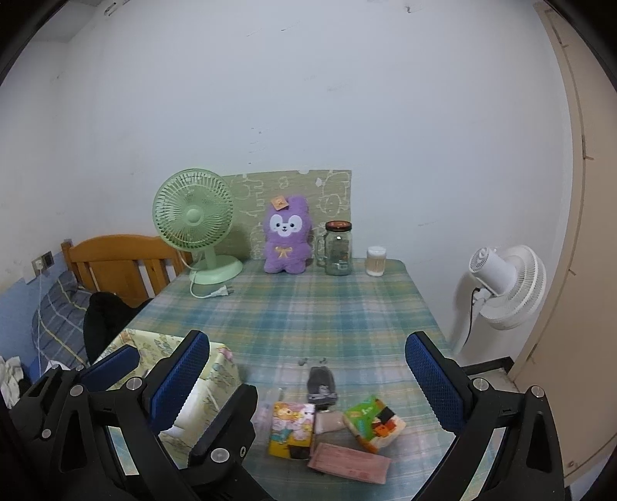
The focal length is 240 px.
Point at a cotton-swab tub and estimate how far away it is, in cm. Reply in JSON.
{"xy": [376, 261], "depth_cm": 63.2}
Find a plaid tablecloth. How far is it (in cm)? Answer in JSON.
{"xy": [309, 308], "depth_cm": 52.5}
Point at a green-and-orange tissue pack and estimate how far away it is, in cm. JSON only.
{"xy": [373, 423], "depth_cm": 24.6}
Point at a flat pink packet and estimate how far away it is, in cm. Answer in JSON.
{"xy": [349, 461], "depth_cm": 20.7}
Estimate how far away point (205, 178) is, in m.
0.508
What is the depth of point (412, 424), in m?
0.249
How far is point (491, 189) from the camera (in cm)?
61.2
